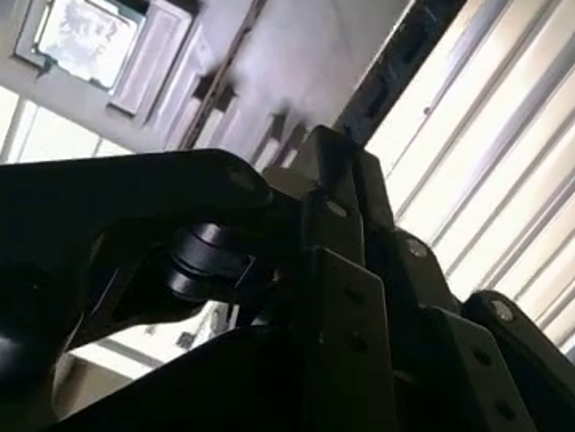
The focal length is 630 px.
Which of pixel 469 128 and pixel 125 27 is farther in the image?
pixel 469 128

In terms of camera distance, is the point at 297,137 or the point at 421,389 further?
the point at 297,137

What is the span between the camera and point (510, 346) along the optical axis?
0.104m

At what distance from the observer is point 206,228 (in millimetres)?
103

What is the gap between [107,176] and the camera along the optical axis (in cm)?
9.3

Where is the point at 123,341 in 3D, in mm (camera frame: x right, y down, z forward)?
(-91, 70, 357)

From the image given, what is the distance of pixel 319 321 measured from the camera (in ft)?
0.270

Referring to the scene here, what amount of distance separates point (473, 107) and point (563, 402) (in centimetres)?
19.9

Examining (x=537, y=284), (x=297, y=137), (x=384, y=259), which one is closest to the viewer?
(x=384, y=259)

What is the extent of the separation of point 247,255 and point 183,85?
0.175m

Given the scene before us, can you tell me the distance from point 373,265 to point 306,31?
0.533 feet

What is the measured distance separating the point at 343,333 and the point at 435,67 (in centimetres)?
21.0

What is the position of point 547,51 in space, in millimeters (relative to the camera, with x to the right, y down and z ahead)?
(110, -70, 259)

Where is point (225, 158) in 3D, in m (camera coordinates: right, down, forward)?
(-0.011, -0.011, 0.116)

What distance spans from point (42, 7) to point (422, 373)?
0.738 ft

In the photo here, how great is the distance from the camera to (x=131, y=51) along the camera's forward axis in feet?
0.846

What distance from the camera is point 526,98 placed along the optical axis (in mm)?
270

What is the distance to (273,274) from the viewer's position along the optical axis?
11.2 centimetres

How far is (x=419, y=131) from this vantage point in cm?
28.2

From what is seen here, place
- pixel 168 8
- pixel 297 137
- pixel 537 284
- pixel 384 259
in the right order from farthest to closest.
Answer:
1. pixel 537 284
2. pixel 297 137
3. pixel 168 8
4. pixel 384 259

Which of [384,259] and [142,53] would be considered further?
[142,53]

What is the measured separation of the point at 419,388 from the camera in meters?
0.089

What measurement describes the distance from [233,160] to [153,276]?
0.026 meters
